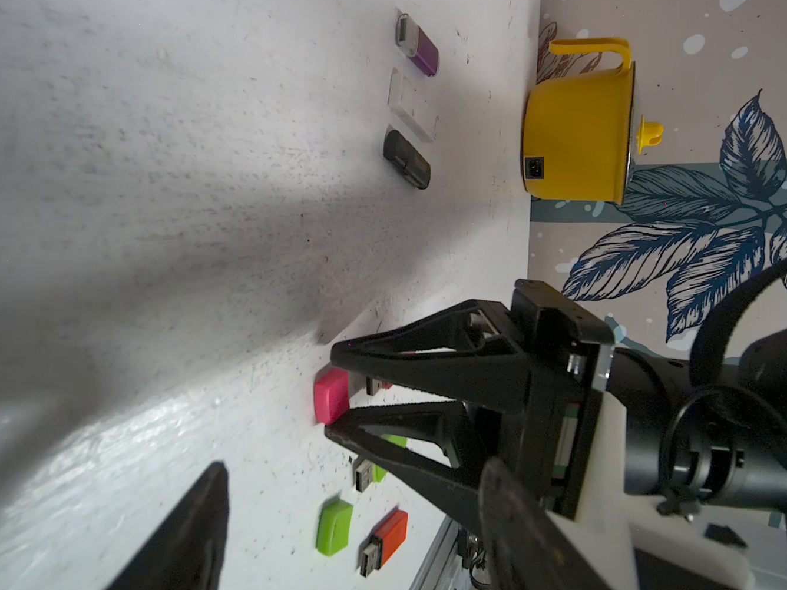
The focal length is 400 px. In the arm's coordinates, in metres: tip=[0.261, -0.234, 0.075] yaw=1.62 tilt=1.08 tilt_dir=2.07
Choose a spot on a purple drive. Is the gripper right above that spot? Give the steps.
Purple drive: pixel (421, 47)
Going straight down, the gripper lands at: (189, 414)
Offset right in the image ≈ 0.155 m
Offset up in the image ≈ 0.155 m
Image right, in the arm's axes = (cos(yaw), sin(yaw)) = (cos(1.62), sin(1.62)) = (-0.049, 0.999)
Image up, in the arm's axes = (-sin(yaw), cos(yaw)) = (-0.999, -0.049)
Move = offset right × image right + offset up × image up = 0.155 × (-0.049, 0.999) + 0.155 × (-0.999, -0.049) = (-0.162, 0.147) m
New position = tip + move = (0.261, -0.234) + (-0.162, 0.147) = (0.099, -0.087) m
Length of the move = √((-0.162)² + 0.147²) = 0.219 m
Lined up (within 0.02 m)? 0.219 ≥ 0.02, so no
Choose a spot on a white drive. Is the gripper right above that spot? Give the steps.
White drive: pixel (408, 105)
Going straight down, the gripper lands at: (189, 414)
Offset right in the image ≈ 0.137 m
Offset up in the image ≈ 0.118 m
Image right, in the arm's axes = (cos(yaw), sin(yaw)) = (cos(1.62), sin(1.62)) = (-0.049, 0.999)
Image up, in the arm's axes = (-sin(yaw), cos(yaw)) = (-0.999, -0.049)
Move = offset right × image right + offset up × image up = 0.137 × (-0.049, 0.999) + 0.118 × (-0.999, -0.049) = (-0.125, 0.131) m
New position = tip + move = (0.261, -0.234) + (-0.125, 0.131) = (0.136, -0.103) m
Length of the move = √((-0.125)² + 0.131²) = 0.181 m
Lined up (within 0.02 m)? 0.181 ≥ 0.02, so no
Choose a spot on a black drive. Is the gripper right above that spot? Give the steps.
Black drive: pixel (406, 161)
Going straight down, the gripper lands at: (189, 414)
Offset right in the image ≈ 0.137 m
Offset up in the image ≈ 0.089 m
Image right, in the arm's axes = (cos(yaw), sin(yaw)) = (cos(1.62), sin(1.62)) = (-0.049, 0.999)
Image up, in the arm's axes = (-sin(yaw), cos(yaw)) = (-0.999, -0.049)
Move = offset right × image right + offset up × image up = 0.137 × (-0.049, 0.999) + 0.089 × (-0.999, -0.049) = (-0.096, 0.133) m
New position = tip + move = (0.261, -0.234) + (-0.096, 0.133) = (0.165, -0.101) m
Length of the move = √((-0.096)² + 0.133²) = 0.164 m
Lined up (within 0.02 m)? 0.164 ≥ 0.02, so no
